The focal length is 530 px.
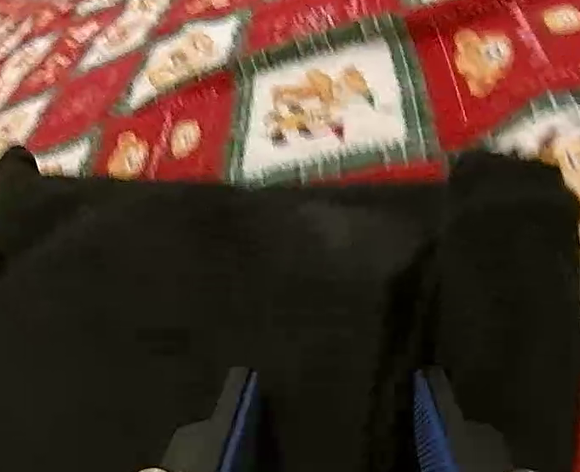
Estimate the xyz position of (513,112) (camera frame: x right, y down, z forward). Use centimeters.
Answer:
(7.9, -4.5, 17.1)

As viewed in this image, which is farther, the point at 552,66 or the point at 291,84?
the point at 291,84

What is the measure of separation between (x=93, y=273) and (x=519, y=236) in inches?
5.48

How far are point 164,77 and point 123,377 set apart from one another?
229 millimetres

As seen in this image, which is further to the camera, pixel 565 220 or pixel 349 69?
pixel 349 69

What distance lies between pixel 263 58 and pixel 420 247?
181mm

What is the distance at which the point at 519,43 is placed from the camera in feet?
0.640

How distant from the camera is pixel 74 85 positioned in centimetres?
39.8

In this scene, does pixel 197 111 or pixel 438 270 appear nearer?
pixel 438 270

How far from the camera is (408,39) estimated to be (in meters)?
0.239

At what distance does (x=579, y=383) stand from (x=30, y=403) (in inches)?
6.57

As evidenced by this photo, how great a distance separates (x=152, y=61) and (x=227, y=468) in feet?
1.070

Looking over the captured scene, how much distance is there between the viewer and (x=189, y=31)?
359 mm

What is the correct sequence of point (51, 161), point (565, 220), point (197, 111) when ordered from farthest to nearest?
point (51, 161) → point (197, 111) → point (565, 220)

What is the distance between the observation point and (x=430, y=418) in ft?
0.310

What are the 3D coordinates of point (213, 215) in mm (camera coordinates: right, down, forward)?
(-25, -7, 172)

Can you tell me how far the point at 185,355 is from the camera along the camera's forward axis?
0.143m

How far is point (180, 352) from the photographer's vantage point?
5.68 inches

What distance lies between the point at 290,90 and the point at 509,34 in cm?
10.9

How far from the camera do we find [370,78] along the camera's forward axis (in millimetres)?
234

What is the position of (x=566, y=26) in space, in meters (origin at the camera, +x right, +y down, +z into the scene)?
(0.113, -0.088, 0.184)

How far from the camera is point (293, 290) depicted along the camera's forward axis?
13.8 cm

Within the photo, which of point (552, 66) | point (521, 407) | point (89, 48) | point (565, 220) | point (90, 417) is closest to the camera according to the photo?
point (521, 407)
